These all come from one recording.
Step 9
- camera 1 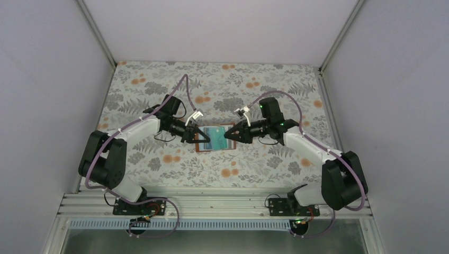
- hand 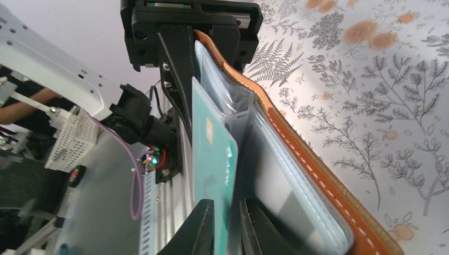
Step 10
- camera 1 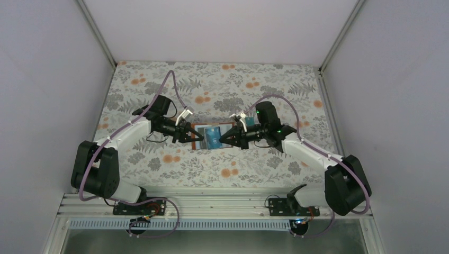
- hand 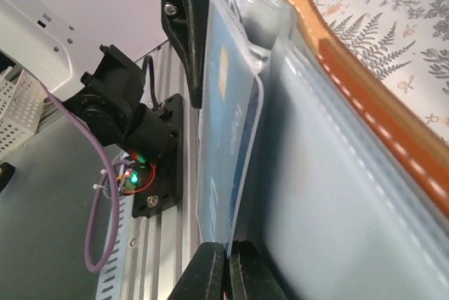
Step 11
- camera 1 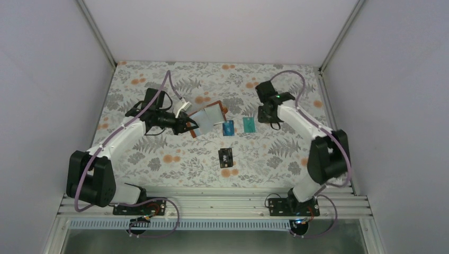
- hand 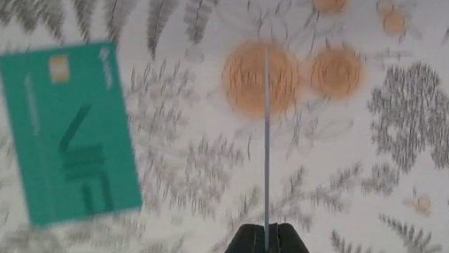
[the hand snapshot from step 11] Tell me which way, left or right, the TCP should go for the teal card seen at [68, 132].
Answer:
Left.
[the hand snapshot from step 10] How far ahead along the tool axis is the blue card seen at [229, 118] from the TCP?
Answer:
13 millimetres.
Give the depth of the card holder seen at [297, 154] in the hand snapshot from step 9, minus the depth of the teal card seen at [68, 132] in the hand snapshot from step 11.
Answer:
-112 millimetres.
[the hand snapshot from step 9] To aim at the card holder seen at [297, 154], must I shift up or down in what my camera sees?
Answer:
Up.
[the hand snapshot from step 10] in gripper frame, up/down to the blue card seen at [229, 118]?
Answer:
Up 35 millimetres.
